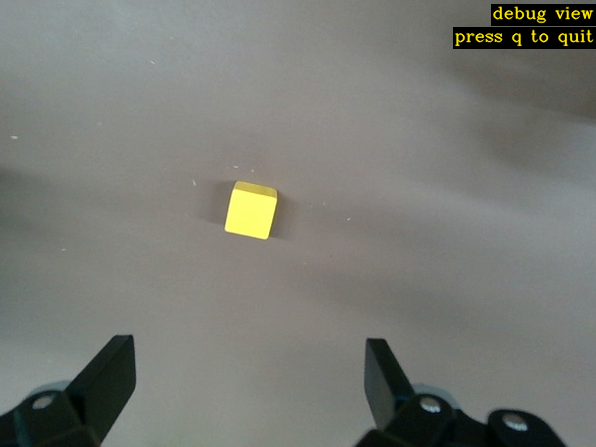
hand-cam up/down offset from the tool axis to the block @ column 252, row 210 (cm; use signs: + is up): 2
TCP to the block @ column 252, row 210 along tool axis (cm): 27
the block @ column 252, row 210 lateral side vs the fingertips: left
